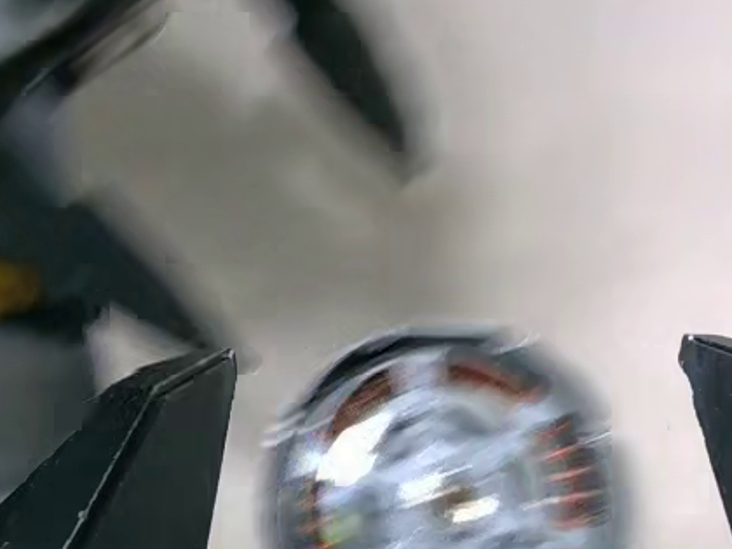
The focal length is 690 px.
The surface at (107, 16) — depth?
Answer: 0.118 meters.
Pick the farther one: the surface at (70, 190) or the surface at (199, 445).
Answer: The surface at (70, 190).
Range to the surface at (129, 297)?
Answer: 0.135 meters.
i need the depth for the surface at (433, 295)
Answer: 0.213 meters.
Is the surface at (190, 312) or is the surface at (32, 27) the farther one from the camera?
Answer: The surface at (190, 312).
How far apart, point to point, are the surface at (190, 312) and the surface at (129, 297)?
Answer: 0.013 meters.
